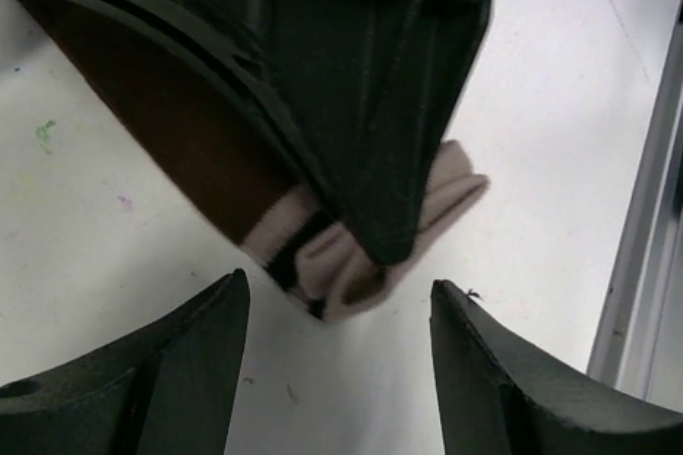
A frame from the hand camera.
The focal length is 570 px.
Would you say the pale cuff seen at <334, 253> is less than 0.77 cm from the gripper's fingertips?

No

